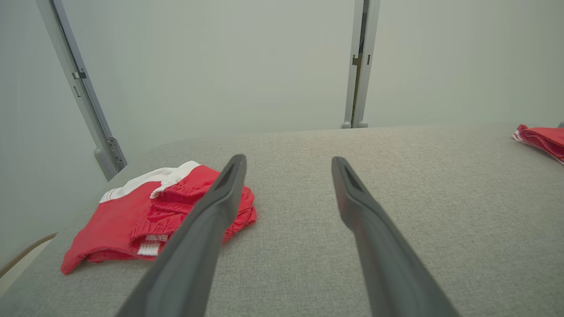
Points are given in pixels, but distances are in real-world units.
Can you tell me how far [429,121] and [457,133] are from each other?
1.698 feet

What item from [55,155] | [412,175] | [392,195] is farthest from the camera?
[55,155]

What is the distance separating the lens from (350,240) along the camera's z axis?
0.245 m

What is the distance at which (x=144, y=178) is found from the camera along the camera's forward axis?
1.143 feet

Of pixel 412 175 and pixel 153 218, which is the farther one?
pixel 412 175

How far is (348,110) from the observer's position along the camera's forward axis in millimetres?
897

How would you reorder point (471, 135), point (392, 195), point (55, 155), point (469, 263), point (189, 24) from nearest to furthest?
point (469, 263) → point (392, 195) → point (471, 135) → point (55, 155) → point (189, 24)

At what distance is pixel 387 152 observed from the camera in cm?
40.0

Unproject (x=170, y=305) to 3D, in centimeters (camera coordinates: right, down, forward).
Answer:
(-2.6, 3.6, 4.9)

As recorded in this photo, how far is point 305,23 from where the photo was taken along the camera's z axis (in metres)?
0.737

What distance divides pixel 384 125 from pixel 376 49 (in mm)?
312

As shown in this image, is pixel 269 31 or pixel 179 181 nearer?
pixel 179 181

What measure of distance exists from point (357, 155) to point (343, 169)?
323mm

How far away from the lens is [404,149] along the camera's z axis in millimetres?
413

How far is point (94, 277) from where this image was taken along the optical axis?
0.219 metres

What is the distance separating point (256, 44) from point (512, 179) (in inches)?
29.90

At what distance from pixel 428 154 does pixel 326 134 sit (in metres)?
0.201

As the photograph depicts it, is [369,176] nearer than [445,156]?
Yes

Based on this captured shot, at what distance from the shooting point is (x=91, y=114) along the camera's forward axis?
79.3 cm

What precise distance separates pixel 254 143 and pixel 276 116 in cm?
44.5

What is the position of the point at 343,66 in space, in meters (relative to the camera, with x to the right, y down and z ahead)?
(0.232, -0.325, 0.813)

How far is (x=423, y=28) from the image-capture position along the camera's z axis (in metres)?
0.754

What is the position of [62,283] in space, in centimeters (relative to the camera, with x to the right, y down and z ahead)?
(-23.5, 14.2, 21.4)
